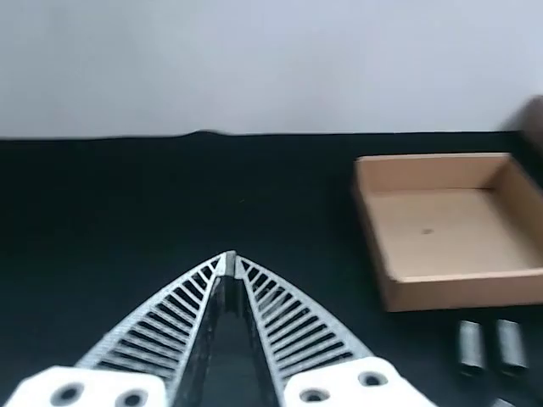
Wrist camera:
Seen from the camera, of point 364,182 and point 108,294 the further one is point 364,182.
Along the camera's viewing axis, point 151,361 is 3 inches out.
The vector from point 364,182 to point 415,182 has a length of 2 inches.
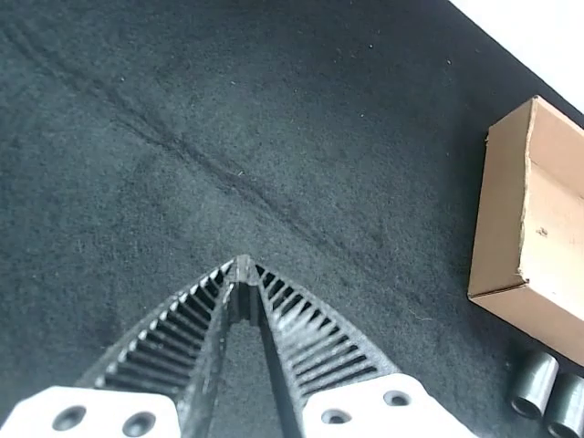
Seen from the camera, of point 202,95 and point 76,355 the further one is point 202,95.
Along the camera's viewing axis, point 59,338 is 6 inches out.
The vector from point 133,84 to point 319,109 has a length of 4 inches.
